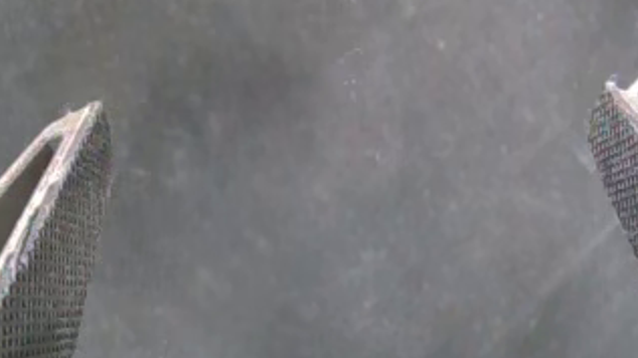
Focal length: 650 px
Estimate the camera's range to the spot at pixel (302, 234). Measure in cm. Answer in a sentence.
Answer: From the lens, the spot at pixel (302, 234) is about 26.3 cm away.
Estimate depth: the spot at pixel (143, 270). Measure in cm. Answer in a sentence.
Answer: From where the picture was taken, the spot at pixel (143, 270) is about 24.2 cm away.
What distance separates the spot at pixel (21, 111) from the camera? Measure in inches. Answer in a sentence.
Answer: The distance between the lens and the spot at pixel (21, 111) is 9.3 in.
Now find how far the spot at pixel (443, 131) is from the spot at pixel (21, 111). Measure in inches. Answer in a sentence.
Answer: In the real scene, the spot at pixel (21, 111) and the spot at pixel (443, 131) are separated by 6.8 in, point to point.
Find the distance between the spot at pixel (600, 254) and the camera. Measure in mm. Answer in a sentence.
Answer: The spot at pixel (600, 254) is at a depth of 307 mm.
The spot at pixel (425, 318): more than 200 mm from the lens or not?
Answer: Yes
